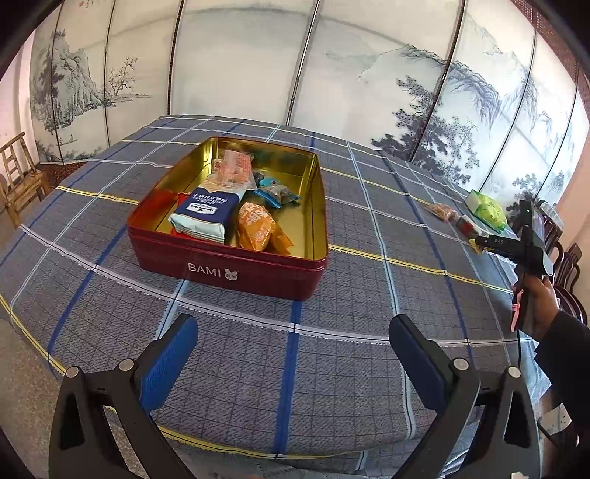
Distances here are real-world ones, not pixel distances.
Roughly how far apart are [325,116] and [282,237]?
0.680 metres

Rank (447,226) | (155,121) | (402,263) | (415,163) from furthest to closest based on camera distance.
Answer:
1. (415,163)
2. (155,121)
3. (447,226)
4. (402,263)

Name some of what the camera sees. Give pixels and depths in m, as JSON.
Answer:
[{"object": "red tin", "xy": [236, 269], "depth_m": 0.173}]

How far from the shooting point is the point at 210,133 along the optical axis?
1.520ft

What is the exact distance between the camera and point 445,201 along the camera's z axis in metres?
0.488

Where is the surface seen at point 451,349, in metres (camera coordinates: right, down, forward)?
(0.172, 0.109, 0.187)

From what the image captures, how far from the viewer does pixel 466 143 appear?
0.680 meters

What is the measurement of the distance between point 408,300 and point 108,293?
306 millimetres

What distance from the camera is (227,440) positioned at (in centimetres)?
10.4

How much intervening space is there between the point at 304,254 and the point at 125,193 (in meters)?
0.267

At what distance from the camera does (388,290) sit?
0.230 m

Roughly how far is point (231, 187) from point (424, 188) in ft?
1.629

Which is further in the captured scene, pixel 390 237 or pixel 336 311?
pixel 390 237

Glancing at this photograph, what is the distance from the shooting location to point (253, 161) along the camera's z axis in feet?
1.148

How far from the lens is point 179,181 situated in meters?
0.253

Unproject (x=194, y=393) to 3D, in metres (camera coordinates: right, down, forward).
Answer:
(-0.069, 0.100, 0.124)

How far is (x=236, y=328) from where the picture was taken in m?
0.169

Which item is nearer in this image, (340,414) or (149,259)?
(340,414)
